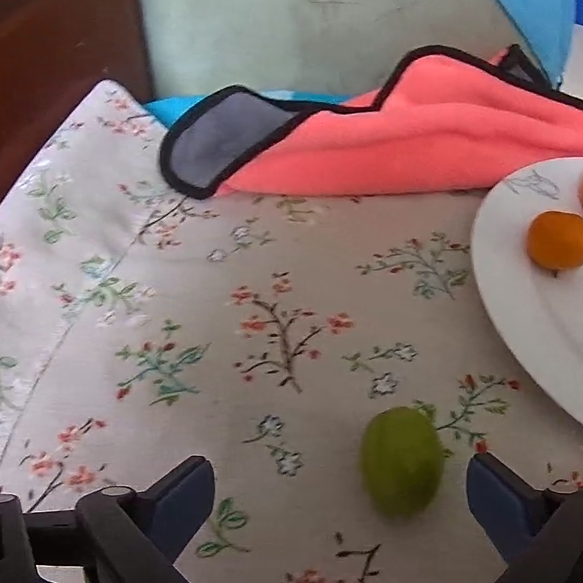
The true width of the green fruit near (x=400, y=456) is 27mm.
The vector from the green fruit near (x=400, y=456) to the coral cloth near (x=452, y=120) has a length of 195mm.
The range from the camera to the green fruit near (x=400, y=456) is 164mm.
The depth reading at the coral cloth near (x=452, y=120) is 274mm.
